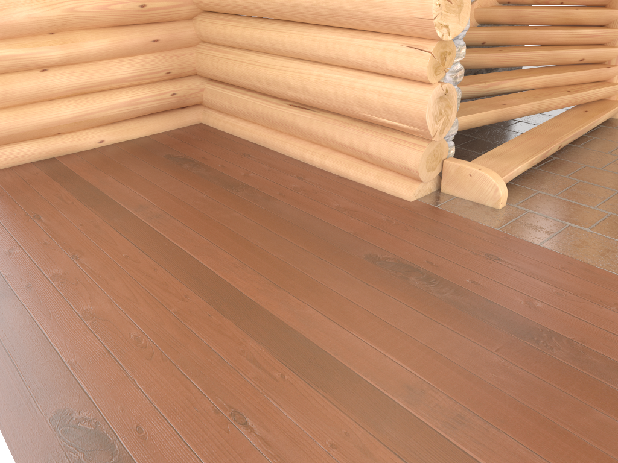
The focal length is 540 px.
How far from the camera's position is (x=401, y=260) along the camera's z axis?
336 centimetres

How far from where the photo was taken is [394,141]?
13.7ft

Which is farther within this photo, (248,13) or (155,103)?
(155,103)

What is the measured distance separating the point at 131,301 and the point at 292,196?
165cm

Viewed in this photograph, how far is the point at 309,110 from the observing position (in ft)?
16.0

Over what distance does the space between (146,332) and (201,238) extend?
1.02 meters

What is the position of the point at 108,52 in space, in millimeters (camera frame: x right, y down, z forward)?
(-1949, -1743, 5213)

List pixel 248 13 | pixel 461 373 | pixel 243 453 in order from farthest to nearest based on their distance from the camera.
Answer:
pixel 248 13 → pixel 461 373 → pixel 243 453

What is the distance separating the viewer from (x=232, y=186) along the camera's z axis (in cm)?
447

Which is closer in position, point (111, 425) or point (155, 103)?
point (111, 425)

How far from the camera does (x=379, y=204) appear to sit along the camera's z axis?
4.10 meters

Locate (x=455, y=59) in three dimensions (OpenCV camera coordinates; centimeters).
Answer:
(108, -126, 392)

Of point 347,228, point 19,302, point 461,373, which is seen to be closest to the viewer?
point 461,373

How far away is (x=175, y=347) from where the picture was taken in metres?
2.67

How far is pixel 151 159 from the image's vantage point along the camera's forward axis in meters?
5.10

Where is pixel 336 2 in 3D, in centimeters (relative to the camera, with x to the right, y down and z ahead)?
(21, -171, 400)

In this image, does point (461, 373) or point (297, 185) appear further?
point (297, 185)

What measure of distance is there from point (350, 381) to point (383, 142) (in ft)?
7.54

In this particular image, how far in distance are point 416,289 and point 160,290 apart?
148 cm

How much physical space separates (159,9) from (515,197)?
3836mm

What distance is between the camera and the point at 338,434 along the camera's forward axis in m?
2.17

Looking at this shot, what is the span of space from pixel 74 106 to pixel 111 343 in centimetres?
330

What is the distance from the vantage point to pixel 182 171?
4.80 meters
